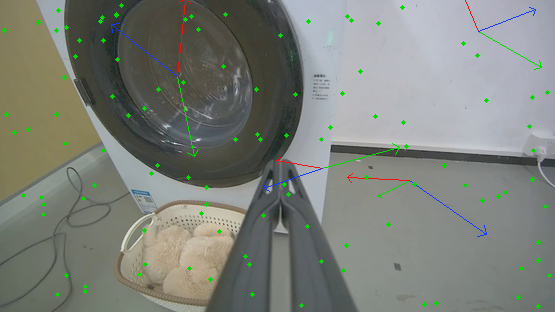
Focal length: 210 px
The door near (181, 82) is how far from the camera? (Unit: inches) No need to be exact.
It's about 19 inches away.

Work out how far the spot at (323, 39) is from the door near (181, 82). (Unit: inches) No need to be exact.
13 inches

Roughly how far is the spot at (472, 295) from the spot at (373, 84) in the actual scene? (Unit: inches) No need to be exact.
My estimate is 29 inches.

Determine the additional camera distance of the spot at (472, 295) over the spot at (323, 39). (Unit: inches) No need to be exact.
Something like 6 inches.

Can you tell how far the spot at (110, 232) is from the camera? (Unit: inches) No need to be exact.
That's 28 inches.

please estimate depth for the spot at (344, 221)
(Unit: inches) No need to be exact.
28 inches, roughly.

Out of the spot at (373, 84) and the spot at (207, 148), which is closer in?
Should be the spot at (207, 148).

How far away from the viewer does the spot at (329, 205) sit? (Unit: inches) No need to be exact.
30 inches or so.

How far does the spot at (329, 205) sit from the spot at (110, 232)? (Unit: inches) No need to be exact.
I'd say 30 inches.

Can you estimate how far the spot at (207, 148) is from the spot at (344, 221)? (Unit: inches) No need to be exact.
About 20 inches.

